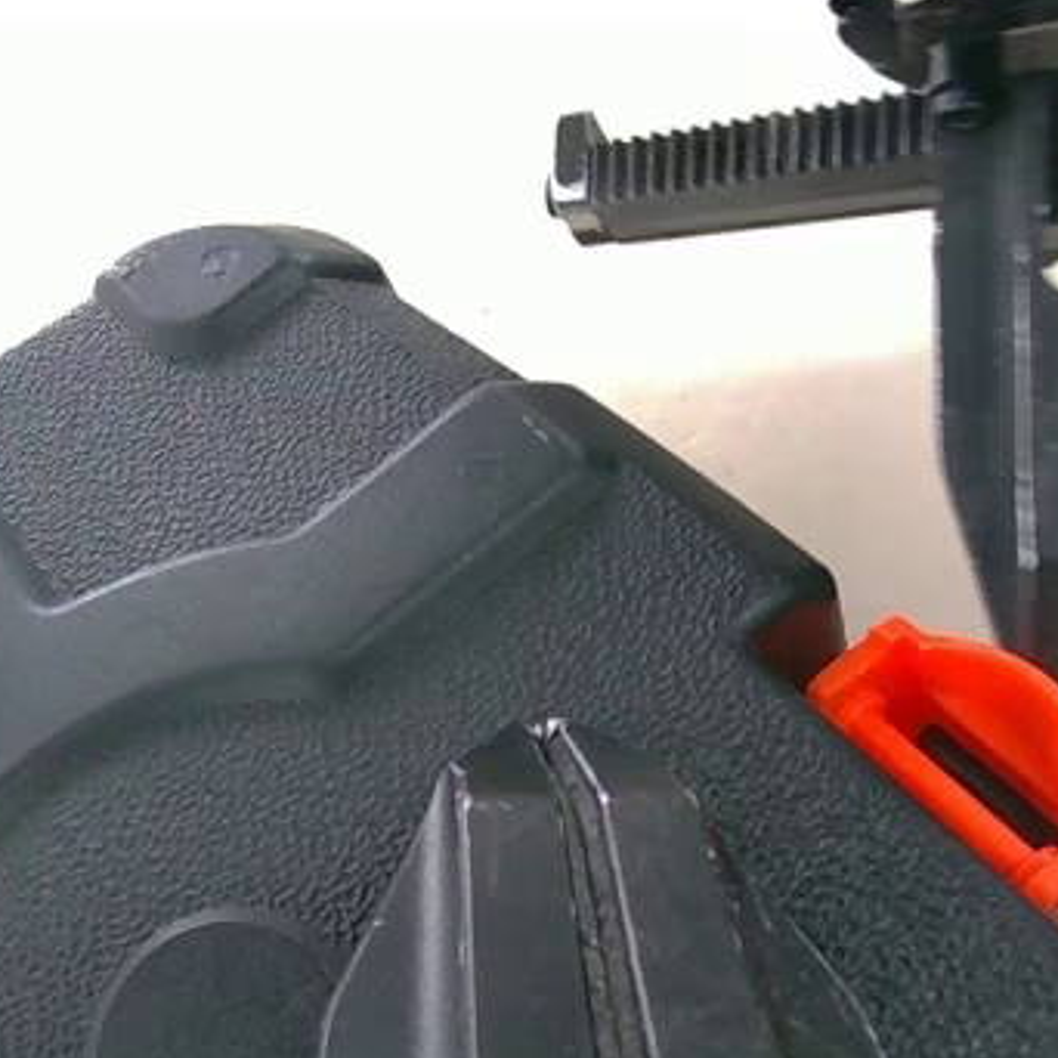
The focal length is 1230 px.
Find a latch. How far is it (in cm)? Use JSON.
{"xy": [972, 750], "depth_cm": 11.3}
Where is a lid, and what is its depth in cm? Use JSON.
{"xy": [81, 666], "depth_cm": 13.3}
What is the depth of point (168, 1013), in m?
0.111
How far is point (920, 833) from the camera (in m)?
0.102
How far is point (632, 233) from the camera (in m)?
0.152
